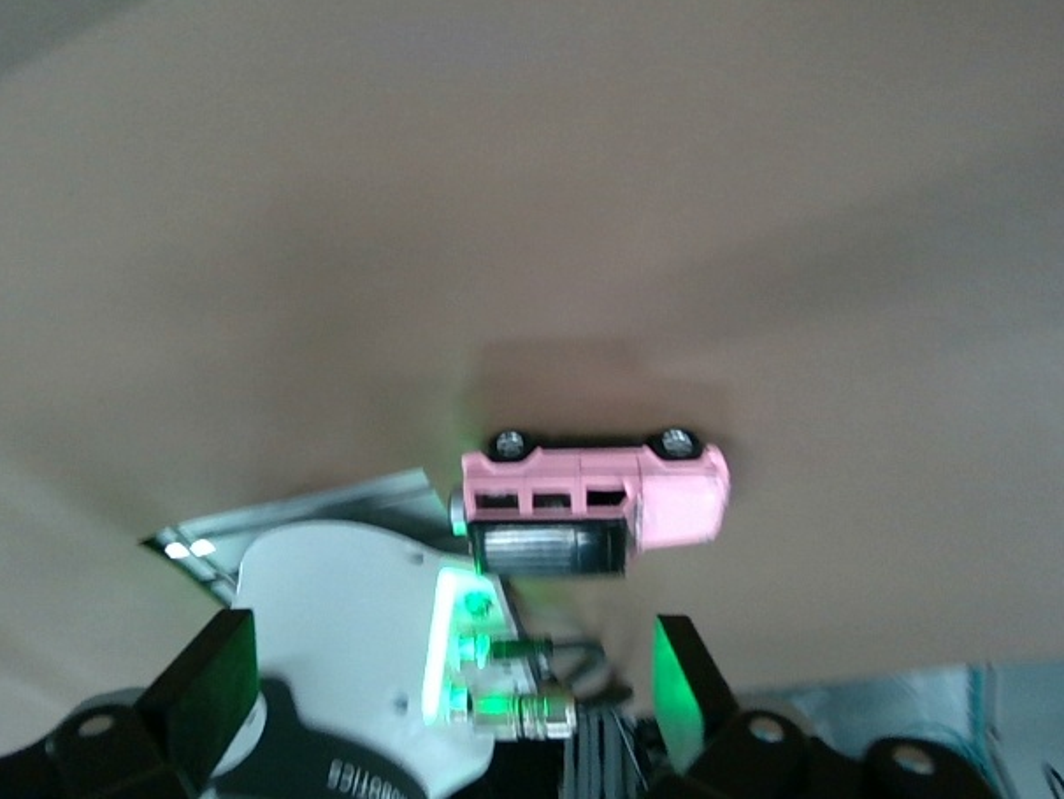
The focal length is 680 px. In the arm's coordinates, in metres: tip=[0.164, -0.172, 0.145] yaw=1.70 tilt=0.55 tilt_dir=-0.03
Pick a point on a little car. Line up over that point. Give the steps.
Little car: pixel (543, 504)
Spot straight below the gripper: (512, 291)
Offset right in the picture ≈ 0.018 m
Offset up in the picture ≈ -0.090 m
Picture right, in the arm's axes = (cos(yaw), sin(yaw)) = (cos(1.70), sin(1.70)) = (-0.129, 0.992)
Picture up, in the arm's axes = (-sin(yaw), cos(yaw)) = (-0.992, -0.129)
Move = offset right × picture right + offset up × picture up = 0.018 × (-0.129, 0.992) + (-0.090) × (-0.992, -0.129) = (0.087, 0.029) m
New position = tip + move = (0.164, -0.172) + (0.087, 0.029) = (0.251, -0.143) m
Length of the move = √(0.087² + 0.029²) = 0.092 m
Lined up to begin with (within 0.02 m)? 0.092 ≥ 0.02, so no
